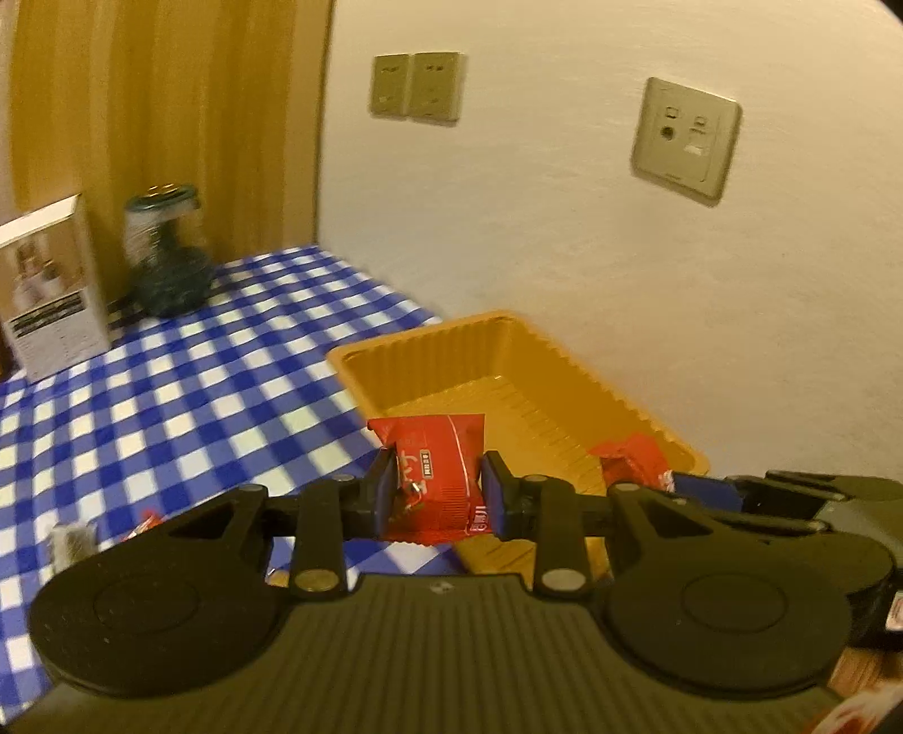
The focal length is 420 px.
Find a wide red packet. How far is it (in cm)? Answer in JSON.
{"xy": [435, 475], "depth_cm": 13.9}
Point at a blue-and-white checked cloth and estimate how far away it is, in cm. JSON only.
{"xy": [187, 396], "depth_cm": 37.7}
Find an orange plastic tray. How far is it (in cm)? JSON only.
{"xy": [570, 407], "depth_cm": 39.0}
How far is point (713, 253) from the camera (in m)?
0.286
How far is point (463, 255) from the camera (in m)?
0.494
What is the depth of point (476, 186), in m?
0.445
